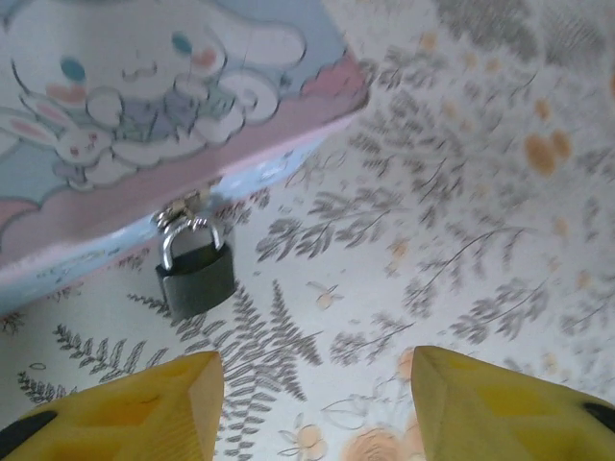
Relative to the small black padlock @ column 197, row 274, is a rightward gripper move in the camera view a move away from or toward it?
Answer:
Away from.
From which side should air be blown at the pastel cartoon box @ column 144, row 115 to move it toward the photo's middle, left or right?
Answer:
Left.
